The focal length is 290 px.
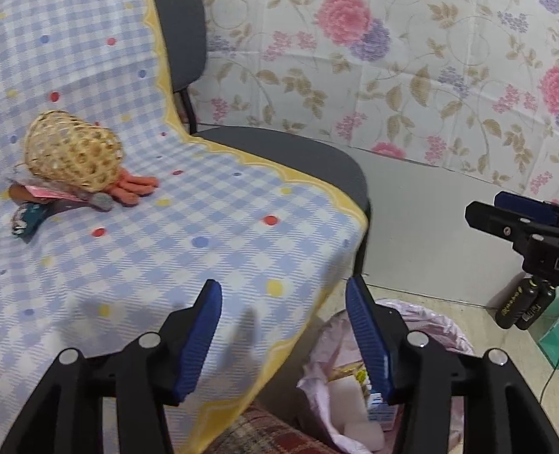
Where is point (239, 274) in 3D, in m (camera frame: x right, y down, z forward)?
(-0.033, 0.038, 0.229)

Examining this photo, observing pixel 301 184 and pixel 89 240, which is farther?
pixel 301 184

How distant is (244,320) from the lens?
0.212 metres

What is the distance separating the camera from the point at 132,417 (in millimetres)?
47

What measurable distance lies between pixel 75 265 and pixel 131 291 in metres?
0.069

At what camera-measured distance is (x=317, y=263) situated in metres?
0.265

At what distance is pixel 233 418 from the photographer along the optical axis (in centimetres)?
19.7

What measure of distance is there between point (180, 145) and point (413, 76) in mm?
464

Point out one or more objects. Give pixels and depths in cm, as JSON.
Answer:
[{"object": "checkered cloth", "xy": [121, 255], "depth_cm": 22.7}, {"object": "woven bamboo ball", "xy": [70, 151], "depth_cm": 22.7}, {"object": "orange glove", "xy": [135, 186], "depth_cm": 31.7}]

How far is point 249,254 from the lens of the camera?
24.6 cm

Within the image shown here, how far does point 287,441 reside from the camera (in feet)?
0.758

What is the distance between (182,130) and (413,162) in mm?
485

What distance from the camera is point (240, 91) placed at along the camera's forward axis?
60.4 centimetres

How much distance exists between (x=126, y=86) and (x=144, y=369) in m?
0.478

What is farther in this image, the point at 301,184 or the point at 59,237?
the point at 301,184

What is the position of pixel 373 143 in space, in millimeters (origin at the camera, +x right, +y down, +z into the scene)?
(205, -180, 581)

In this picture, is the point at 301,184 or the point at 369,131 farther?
the point at 369,131

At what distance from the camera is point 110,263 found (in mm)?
217
